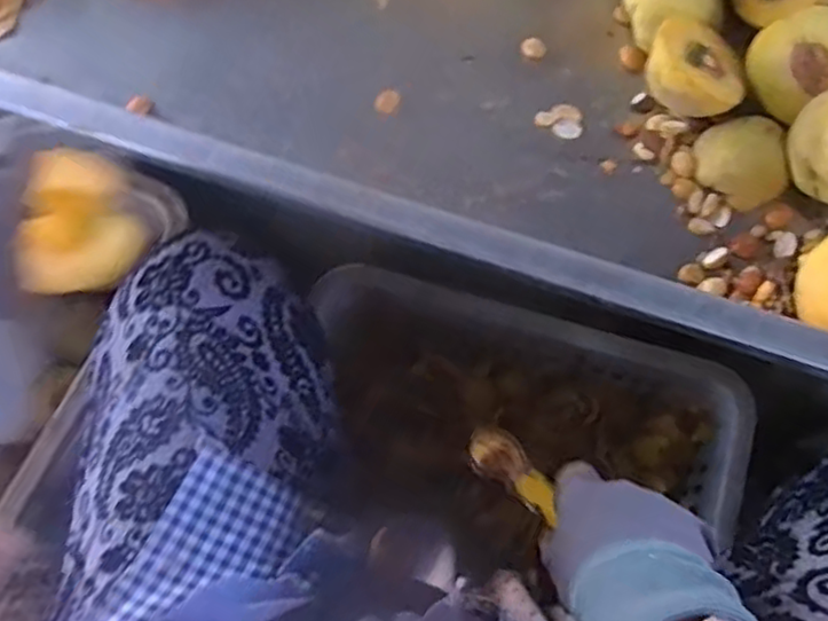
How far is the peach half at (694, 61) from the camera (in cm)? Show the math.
Endpoints: (689, 17), (689, 120)
Physical size ≈ 6.5 cm
Apparent size = 120 − 17 = 103 px
Focal length ≈ 750 px
Depth = focal length × physical size / apparent size = 750 × 6.5 / 103 = 47.3 cm
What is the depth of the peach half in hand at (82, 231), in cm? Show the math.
Endpoints: (68, 148), (68, 295)
Physical size ≈ 7.4 cm
Apparent size = 295 − 148 = 147 px
Depth = focal length × physical size / apparent size = 750 × 7.4 / 147 = 37.8 cm
